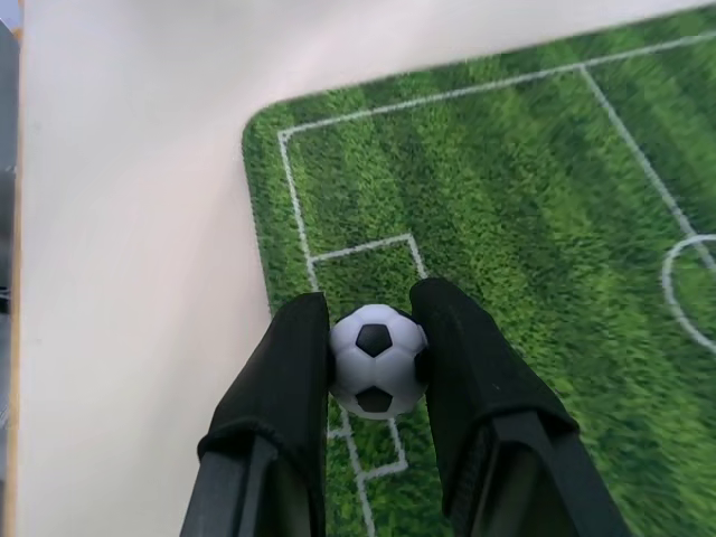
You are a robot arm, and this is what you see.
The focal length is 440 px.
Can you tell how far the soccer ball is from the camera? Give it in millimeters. 81 mm
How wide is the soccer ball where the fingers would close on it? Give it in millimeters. 15 mm
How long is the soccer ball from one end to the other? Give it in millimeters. 22 mm
